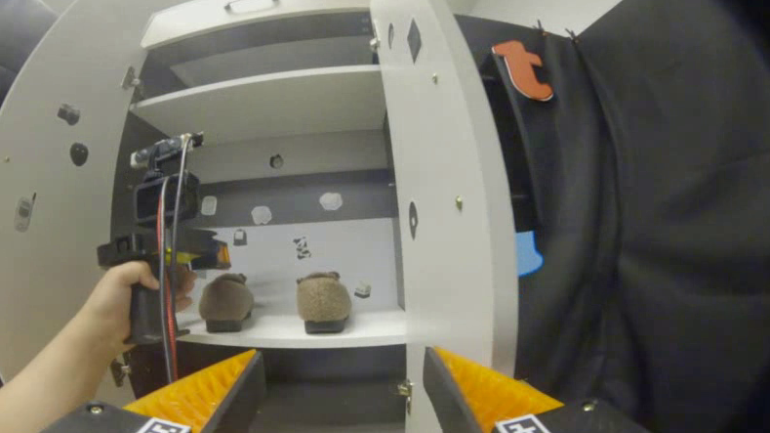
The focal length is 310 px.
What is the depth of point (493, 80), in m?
0.184
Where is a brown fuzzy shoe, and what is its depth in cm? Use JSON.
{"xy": [322, 292], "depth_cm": 41.2}
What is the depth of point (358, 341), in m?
0.387
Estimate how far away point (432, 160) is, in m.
0.233
